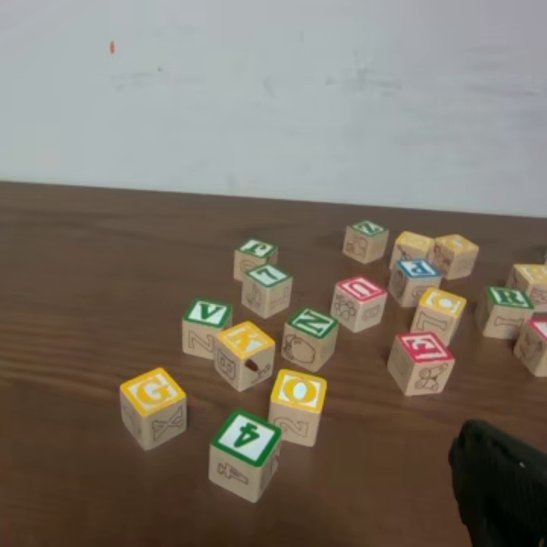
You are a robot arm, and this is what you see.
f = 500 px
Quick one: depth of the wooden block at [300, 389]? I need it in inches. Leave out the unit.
11.6
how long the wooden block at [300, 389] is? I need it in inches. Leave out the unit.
1.6
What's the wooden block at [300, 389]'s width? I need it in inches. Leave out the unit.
1.1
